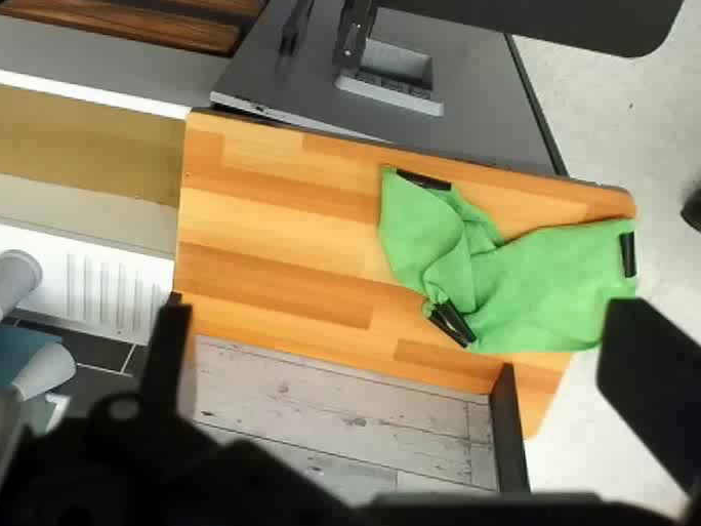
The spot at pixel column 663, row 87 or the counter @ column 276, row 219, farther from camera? the spot at pixel column 663, row 87
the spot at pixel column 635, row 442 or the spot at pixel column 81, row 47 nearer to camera the spot at pixel column 81, row 47
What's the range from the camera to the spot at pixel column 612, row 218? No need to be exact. ~0.67 meters
